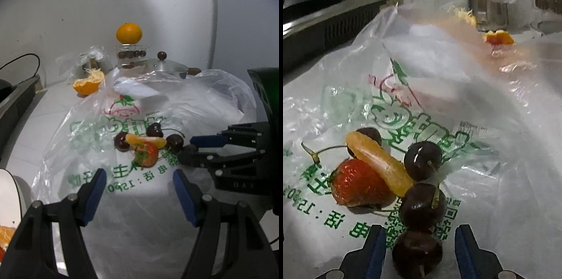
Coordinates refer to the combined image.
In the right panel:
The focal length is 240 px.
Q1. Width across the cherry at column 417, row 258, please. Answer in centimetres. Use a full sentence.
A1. The cherry at column 417, row 258 has a width of 2.4cm.

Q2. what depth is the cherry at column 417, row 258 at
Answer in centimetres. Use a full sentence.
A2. The depth of the cherry at column 417, row 258 is 11.1cm.

